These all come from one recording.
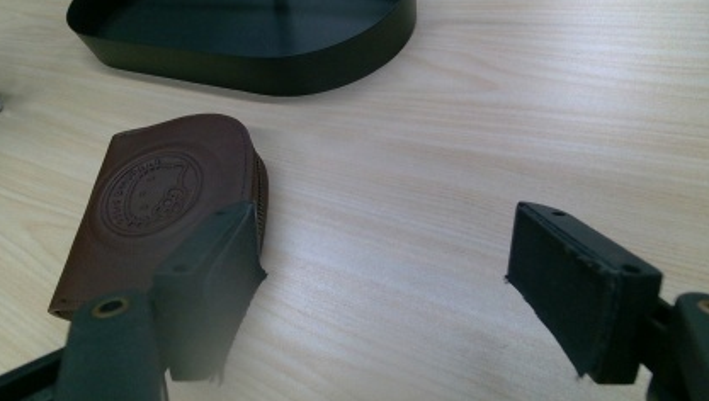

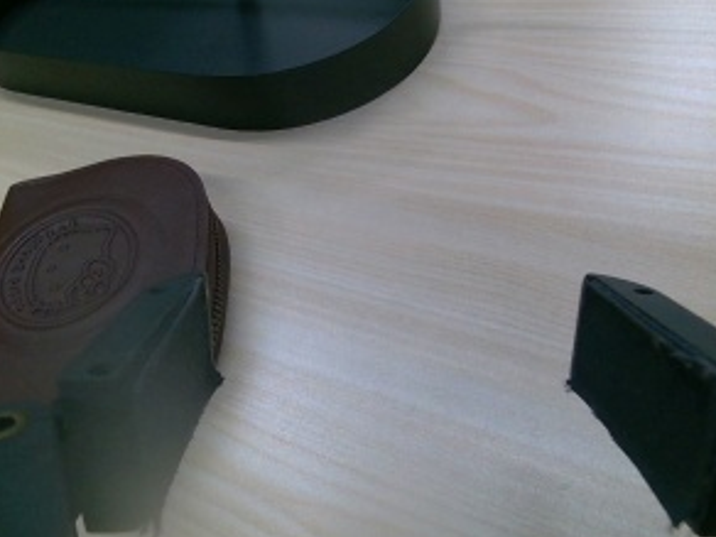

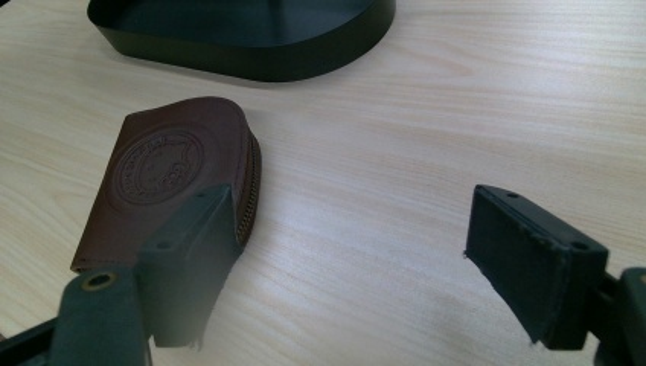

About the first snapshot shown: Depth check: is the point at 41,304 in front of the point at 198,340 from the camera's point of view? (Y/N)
N.
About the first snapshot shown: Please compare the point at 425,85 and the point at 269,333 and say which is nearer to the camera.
The point at 269,333.
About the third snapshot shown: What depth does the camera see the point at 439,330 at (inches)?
5.3 inches.
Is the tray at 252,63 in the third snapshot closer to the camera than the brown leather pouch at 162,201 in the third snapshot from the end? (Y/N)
N.
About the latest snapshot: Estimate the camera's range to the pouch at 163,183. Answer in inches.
6.5 inches.
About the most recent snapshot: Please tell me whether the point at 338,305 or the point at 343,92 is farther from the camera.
The point at 343,92.
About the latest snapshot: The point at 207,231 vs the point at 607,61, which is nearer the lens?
The point at 207,231.
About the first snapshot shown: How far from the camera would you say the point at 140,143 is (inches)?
7.5 inches.
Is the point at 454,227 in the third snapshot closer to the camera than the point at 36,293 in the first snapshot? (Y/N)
Y.
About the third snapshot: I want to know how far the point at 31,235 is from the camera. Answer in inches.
8.0 inches.
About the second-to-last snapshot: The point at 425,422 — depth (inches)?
6.1 inches.
